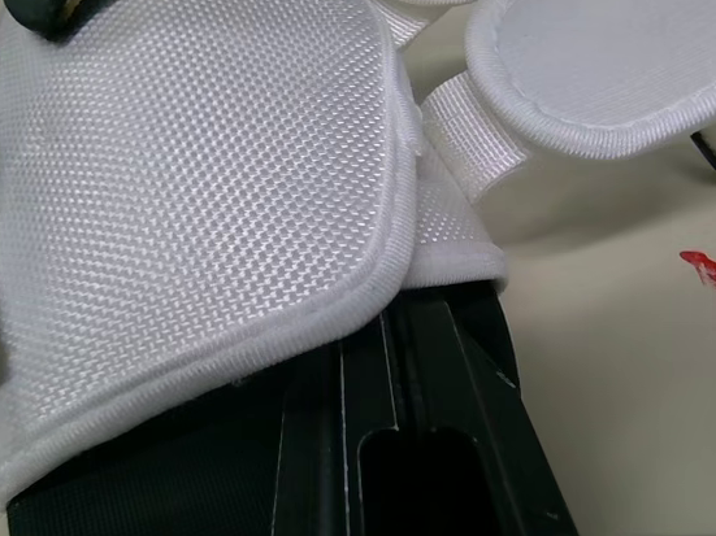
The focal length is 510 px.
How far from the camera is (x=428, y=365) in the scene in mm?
63

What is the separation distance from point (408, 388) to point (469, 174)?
0.05 metres

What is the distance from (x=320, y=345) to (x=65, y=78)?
0.07m

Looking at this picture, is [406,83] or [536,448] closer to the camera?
[536,448]

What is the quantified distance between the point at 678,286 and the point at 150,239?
0.12 metres

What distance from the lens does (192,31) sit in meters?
0.09

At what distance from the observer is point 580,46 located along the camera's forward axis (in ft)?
0.30

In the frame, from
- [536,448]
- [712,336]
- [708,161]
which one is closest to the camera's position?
[536,448]

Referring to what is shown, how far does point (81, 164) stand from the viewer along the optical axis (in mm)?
83

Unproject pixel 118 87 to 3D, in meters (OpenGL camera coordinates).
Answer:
(-0.040, 0.031, -0.085)

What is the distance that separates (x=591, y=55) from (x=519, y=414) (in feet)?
0.21

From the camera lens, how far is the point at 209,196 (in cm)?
7.5

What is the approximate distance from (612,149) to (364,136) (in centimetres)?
3.9

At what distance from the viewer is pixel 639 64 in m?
0.09

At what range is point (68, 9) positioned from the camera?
8.7cm

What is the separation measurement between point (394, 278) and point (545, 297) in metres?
0.06

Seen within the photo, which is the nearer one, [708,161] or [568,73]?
[568,73]

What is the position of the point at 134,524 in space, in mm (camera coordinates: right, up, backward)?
(-34, -39, -76)

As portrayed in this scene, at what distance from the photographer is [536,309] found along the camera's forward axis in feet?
0.39

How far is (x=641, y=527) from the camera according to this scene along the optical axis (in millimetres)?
87

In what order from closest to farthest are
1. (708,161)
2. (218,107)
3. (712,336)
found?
(218,107)
(712,336)
(708,161)

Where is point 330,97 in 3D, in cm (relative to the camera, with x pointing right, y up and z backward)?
(-0.5, 2.8, -8.4)
